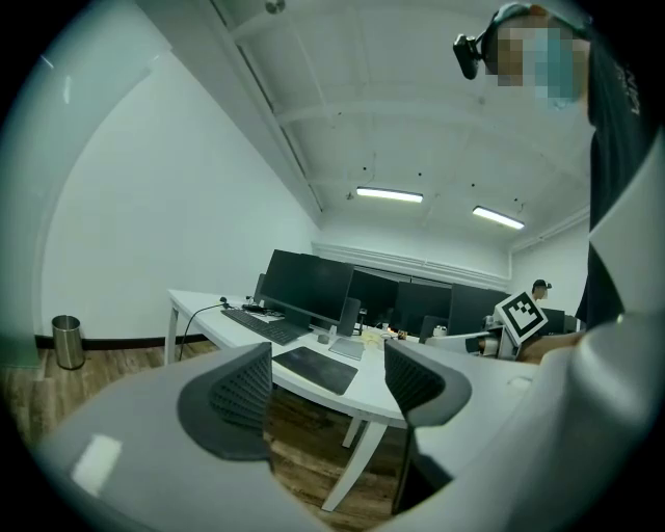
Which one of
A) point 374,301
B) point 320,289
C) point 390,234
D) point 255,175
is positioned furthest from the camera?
point 390,234

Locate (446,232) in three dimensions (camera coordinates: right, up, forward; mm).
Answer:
(2883, 826, 3392)

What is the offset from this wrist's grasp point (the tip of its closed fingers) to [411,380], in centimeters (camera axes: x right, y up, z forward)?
(3.0, -0.1, -5.1)

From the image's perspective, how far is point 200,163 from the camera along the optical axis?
112.3 centimetres

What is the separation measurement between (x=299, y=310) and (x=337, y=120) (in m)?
2.943

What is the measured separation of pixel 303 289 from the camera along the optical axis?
858 millimetres

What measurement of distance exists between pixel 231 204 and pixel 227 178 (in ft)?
1.032

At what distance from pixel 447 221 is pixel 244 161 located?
14.744ft

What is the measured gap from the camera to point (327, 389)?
36.4 cm

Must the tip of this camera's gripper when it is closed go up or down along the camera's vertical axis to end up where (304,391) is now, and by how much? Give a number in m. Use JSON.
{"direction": "down", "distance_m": 0.310}

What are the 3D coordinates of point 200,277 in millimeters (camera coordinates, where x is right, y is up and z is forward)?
(-1427, -142, 1400)

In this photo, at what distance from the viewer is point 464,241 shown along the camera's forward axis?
10.457ft

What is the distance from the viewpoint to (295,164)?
279.0 cm

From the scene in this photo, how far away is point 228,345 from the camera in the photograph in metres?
0.465

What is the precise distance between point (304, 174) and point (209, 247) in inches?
108.15

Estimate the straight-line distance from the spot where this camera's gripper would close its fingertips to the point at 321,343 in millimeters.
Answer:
710

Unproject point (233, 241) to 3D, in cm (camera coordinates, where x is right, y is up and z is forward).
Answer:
(-124.4, 29.6, 177.7)

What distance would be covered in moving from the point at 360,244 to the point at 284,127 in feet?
9.958

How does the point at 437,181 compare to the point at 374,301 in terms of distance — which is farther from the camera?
the point at 437,181

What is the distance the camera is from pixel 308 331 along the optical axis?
2.744 feet

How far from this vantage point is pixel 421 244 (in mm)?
3492

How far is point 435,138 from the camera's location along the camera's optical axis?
182.0cm

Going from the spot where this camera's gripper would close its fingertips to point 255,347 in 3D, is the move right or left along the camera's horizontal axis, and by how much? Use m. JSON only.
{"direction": "left", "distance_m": 0.049}

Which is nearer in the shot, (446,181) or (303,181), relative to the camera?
(446,181)

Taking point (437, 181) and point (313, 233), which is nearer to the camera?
point (437, 181)

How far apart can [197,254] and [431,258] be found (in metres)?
4.254

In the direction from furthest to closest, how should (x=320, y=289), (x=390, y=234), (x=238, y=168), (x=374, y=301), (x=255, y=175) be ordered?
(x=390, y=234)
(x=255, y=175)
(x=238, y=168)
(x=374, y=301)
(x=320, y=289)
